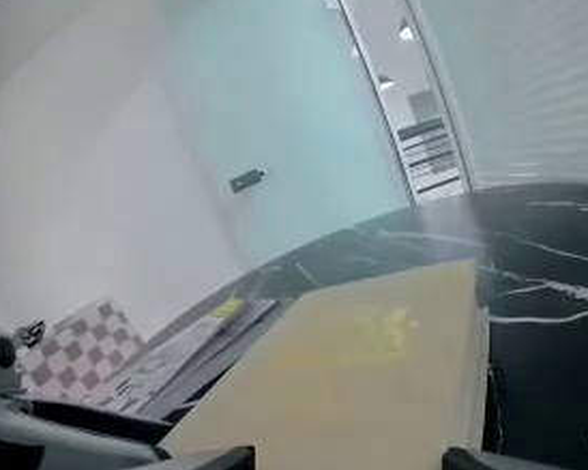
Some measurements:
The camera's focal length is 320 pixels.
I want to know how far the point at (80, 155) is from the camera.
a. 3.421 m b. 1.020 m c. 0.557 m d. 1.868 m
d.
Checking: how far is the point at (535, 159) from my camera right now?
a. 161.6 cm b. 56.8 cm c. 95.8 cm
b.
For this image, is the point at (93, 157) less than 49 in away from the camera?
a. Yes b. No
b.
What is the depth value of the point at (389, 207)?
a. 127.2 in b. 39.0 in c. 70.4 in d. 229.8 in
c.
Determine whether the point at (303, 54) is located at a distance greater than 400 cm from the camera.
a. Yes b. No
b.
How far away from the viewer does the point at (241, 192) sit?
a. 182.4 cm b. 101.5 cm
a.
